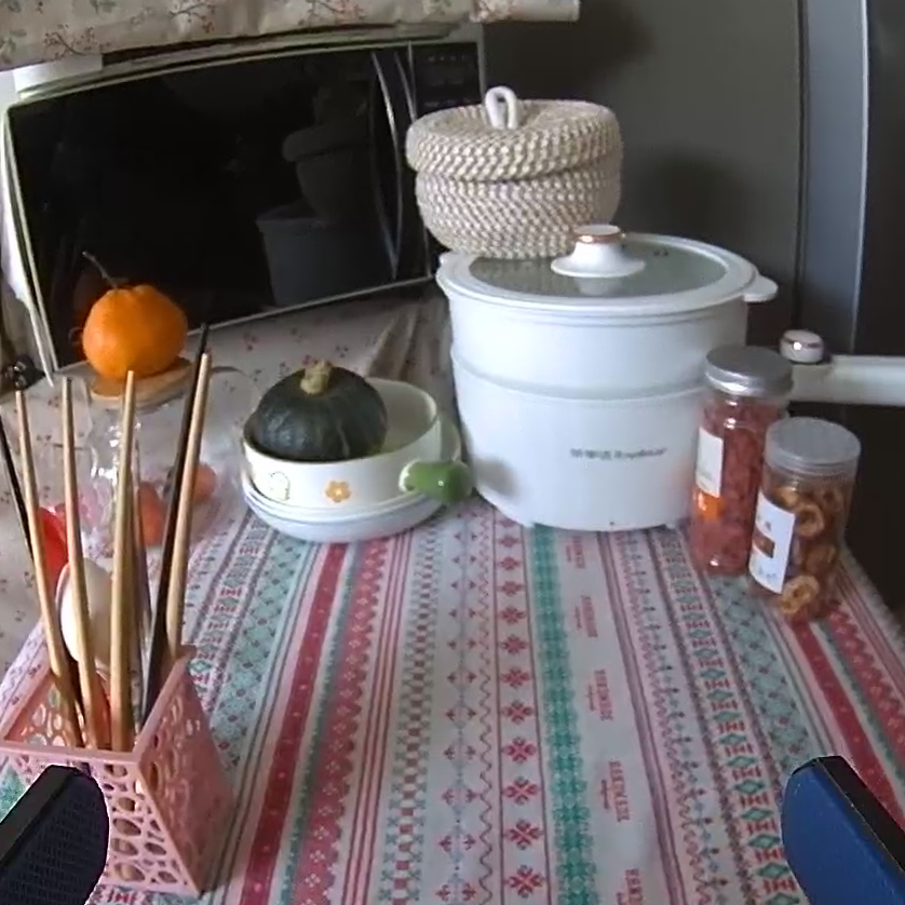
Query: Which direction, right or left, would you tug the pink utensil basket at (167, 795) to get it farther from the middle of the image?
Result: left
Query: Starting from the middle of the photo, should the arm slide left or right to avoid the pink utensil basket at (167, 795)?
Result: right
